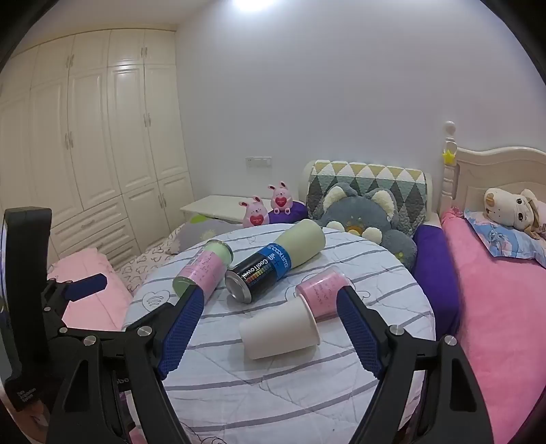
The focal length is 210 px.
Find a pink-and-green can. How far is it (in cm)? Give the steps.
Location: (201, 270)
Endpoints: (190, 260), (219, 283)
Size in the image = √((219 − 190)² + (283 − 260)²) = 37 px
Actual size ≈ 6.4 cm
Depth = focal length × actual size ÷ size in the image = 210 × 6.4 ÷ 37 = 36.3 cm
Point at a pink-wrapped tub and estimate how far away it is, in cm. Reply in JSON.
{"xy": [324, 294], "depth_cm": 27.6}
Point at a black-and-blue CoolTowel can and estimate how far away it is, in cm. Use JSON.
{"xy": [273, 263], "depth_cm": 35.9}
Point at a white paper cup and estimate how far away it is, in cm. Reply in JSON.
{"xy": [282, 333], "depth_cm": 22.3}
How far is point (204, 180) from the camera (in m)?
2.000
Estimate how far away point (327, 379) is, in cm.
20.0
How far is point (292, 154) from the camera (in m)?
1.363
